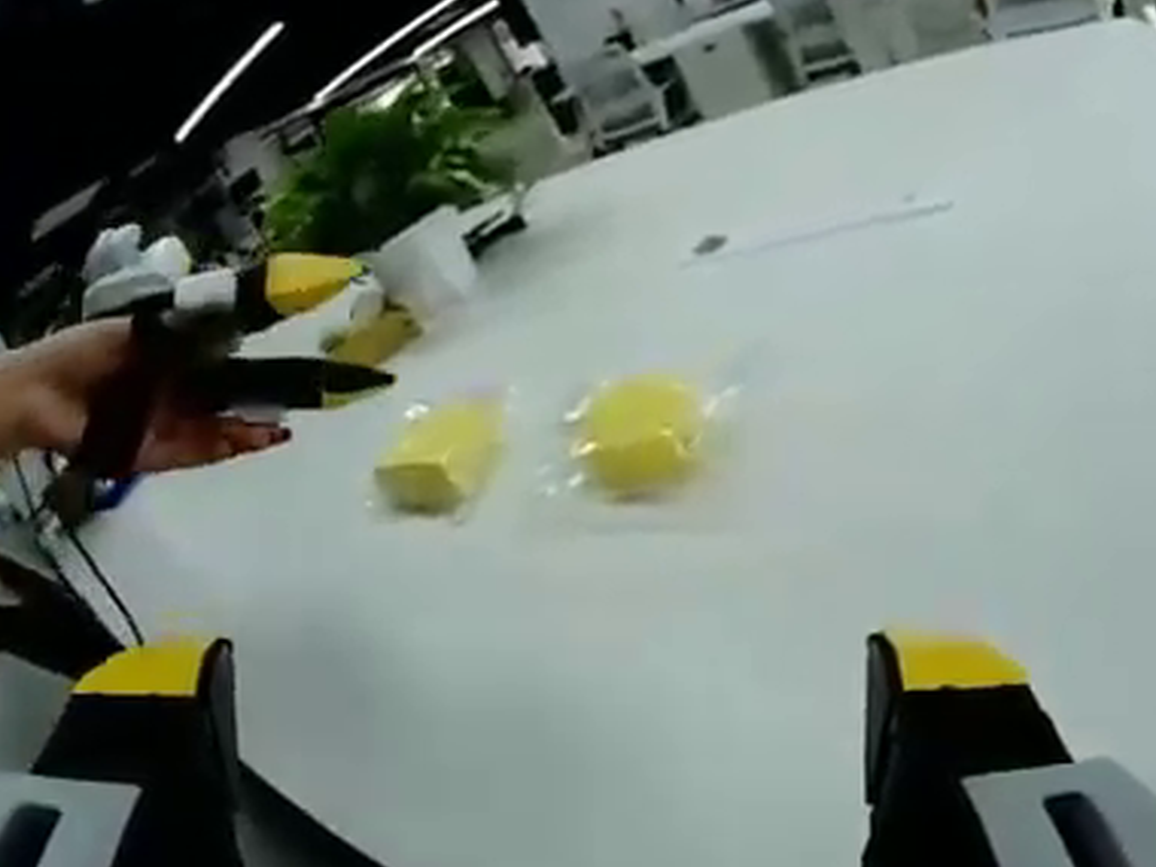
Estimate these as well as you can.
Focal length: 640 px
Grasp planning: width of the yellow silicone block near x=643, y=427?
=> about 0.078 m
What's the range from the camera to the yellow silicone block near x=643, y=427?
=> about 0.379 m
